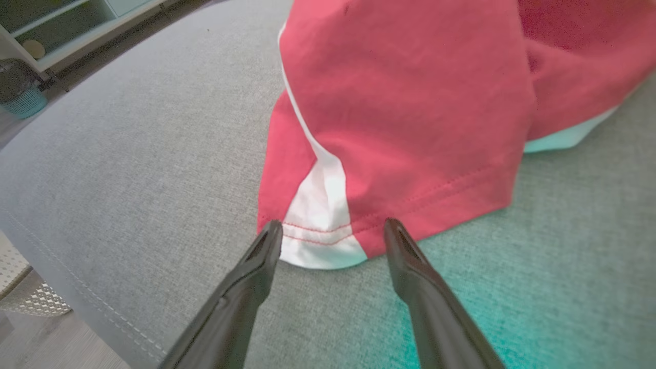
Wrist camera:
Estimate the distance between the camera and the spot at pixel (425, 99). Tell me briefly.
9.7 centimetres, roughly.

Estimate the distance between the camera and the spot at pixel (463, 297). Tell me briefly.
9.1 centimetres, roughly.

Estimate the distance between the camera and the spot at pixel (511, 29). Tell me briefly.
8.5 centimetres, roughly.

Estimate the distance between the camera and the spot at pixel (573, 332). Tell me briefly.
7.9 centimetres, roughly.

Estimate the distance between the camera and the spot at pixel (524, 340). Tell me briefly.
8.1 centimetres, roughly.

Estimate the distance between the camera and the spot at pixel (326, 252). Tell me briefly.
10.7 centimetres, roughly.

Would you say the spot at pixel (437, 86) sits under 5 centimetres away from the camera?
no

